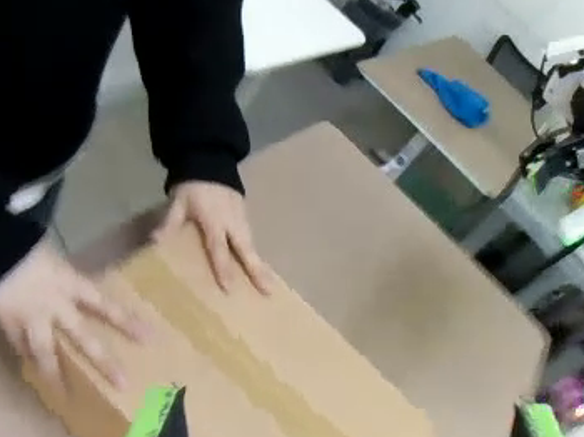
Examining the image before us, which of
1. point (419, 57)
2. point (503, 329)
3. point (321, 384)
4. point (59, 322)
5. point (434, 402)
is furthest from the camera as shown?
point (419, 57)

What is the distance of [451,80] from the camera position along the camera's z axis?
201.2cm

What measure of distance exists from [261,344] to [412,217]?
56.9 cm

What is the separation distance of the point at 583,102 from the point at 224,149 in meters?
0.387

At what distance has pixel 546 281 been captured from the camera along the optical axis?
1.801 metres

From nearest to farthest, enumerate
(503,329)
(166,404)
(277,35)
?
1. (166,404)
2. (503,329)
3. (277,35)

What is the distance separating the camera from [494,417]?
829mm

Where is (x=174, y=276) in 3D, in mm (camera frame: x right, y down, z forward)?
(-114, 55, 574)

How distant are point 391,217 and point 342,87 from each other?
2.256m

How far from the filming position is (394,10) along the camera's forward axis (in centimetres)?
304.6

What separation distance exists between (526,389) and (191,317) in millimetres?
627

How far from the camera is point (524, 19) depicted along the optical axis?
3.030 meters

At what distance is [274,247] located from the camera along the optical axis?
838 millimetres

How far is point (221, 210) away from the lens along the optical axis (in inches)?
24.84

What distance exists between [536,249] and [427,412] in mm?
1480

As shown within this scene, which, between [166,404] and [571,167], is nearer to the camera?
[166,404]

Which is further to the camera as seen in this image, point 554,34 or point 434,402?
point 554,34

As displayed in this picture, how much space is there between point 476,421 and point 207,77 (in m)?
0.593

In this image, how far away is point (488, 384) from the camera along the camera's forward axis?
0.873 m

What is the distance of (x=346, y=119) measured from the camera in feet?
9.769

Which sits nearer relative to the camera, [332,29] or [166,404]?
[166,404]

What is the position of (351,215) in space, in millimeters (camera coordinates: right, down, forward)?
(96, -4, 981)

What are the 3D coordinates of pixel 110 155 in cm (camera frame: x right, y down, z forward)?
(-61.8, -21.8, 199.9)
